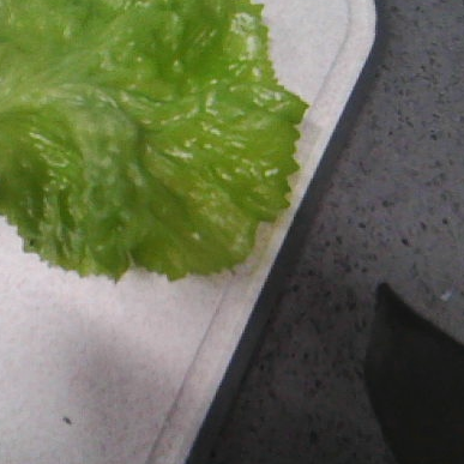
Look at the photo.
wrist cam up-down from the gripper axis to the lettuce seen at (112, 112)	up: 3.3 cm
the lettuce left-right offset relative to the gripper	left: 1.8 cm
the lettuce depth along approach from the jaw tips	7.2 cm
